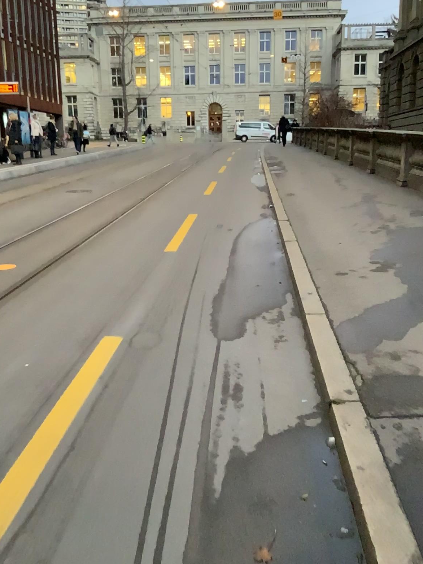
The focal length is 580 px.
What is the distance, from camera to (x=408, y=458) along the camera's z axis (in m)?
2.45

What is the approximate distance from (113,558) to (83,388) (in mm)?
1439

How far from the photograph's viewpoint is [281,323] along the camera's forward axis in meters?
4.40

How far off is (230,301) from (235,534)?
2900mm

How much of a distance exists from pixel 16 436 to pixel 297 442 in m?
1.39

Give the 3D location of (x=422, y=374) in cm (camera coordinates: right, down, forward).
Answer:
(118, 52, 324)

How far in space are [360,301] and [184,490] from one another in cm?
255

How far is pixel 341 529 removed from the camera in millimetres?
2151

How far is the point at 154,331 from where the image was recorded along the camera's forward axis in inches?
170

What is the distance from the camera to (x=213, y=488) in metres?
2.43

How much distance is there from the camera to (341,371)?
3340 millimetres

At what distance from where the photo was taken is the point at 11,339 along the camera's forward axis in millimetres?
4187

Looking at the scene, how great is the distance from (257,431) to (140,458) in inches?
23.6

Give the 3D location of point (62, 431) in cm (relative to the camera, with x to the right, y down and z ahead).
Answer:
(-75, 76, 290)

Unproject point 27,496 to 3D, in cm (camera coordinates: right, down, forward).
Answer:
(-77, 89, 239)

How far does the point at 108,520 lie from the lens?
2.24 metres

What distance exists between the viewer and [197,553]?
2063 mm
